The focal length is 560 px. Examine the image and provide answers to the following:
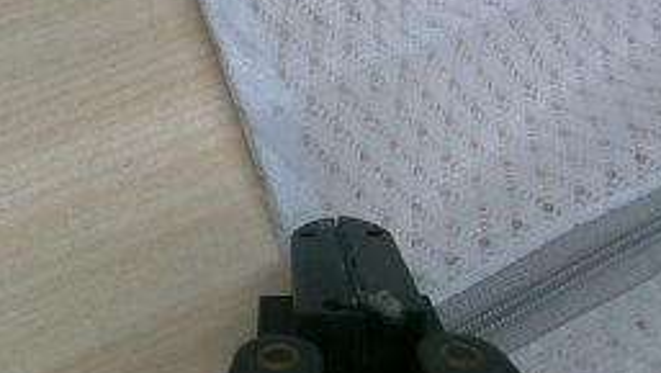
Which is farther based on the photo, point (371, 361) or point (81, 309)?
point (81, 309)

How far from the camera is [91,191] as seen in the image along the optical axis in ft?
0.350

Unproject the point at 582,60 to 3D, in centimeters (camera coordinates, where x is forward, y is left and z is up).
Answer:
(14.0, -6.0, 3.0)

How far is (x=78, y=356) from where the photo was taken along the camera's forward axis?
0.332 ft

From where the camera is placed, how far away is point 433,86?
129 mm

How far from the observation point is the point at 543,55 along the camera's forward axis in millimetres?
138

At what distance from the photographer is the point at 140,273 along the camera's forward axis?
0.348 feet

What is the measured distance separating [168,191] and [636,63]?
0.381ft

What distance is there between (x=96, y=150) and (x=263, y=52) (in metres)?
0.040

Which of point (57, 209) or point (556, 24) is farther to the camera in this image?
point (556, 24)

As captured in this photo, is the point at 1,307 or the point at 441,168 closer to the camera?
the point at 1,307

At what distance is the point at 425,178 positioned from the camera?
0.124 m

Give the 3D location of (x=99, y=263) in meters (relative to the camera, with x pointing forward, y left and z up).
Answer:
(0.104, 0.045, -0.015)

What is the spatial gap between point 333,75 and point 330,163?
2.0 cm

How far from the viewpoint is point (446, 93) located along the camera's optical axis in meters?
0.130

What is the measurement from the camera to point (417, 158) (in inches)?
4.91

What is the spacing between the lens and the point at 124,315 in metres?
0.105

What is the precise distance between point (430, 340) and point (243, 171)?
0.058m

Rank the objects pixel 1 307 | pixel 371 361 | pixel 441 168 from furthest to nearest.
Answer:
1. pixel 441 168
2. pixel 1 307
3. pixel 371 361

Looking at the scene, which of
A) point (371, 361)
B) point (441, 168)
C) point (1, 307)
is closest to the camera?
point (371, 361)

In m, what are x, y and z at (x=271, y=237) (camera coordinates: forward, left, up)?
(0.115, 0.012, -0.011)

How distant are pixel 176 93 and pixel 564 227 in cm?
9.0

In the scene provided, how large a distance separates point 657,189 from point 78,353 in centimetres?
13.4
